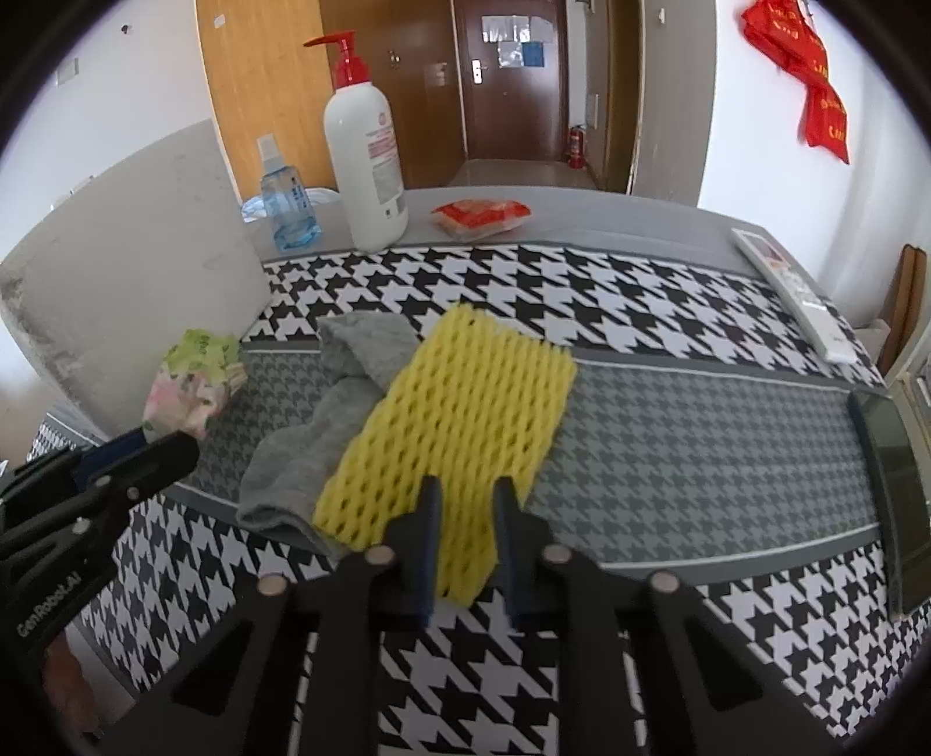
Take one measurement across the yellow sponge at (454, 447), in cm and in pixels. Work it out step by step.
Real span ≈ 6.7 cm
Edges: (375, 408), (531, 486)
Span in the image = √((531 − 375)² + (486 − 408)²) = 174 px
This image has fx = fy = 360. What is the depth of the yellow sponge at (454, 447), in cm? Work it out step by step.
Depth = focal length × real span / span in the image = 360 × 6.7 / 174 = 13.9 cm
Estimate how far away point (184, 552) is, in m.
0.123
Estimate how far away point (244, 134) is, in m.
0.953
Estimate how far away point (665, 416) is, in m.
0.155
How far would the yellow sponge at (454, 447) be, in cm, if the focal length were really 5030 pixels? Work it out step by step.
Depth = focal length × real span / span in the image = 5030 × 6.7 / 174 = 193.7 cm
